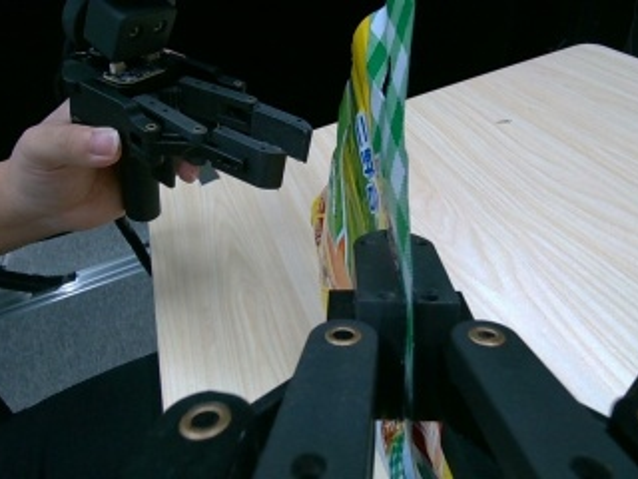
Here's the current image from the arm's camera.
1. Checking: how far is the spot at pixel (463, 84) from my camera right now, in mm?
523
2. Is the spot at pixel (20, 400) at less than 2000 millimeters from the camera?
Yes
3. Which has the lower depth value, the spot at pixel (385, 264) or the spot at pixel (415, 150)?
spot at pixel (385, 264)
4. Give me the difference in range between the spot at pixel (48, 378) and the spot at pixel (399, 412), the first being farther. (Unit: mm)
1030
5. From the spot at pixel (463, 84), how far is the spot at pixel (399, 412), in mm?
520
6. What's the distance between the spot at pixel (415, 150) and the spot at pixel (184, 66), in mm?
247
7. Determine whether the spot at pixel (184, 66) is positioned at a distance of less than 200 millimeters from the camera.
No
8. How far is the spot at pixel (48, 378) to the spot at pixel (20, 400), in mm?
69
